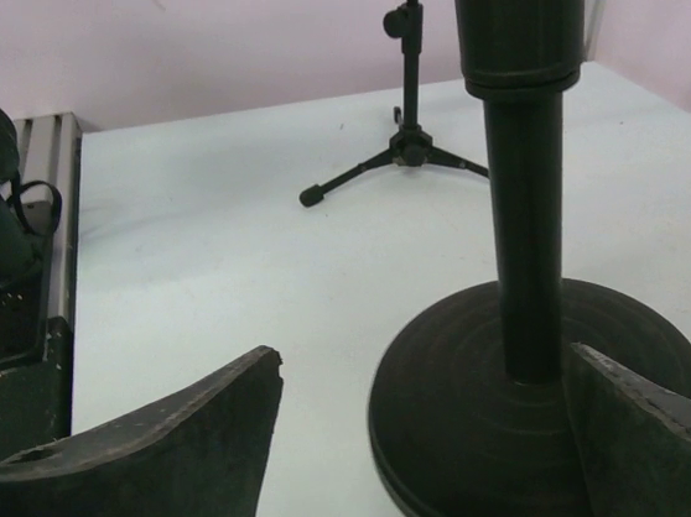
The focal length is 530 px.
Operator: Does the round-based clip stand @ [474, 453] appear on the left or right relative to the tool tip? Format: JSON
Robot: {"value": "right"}
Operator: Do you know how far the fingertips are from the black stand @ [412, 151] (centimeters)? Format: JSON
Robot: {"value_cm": 39.8}
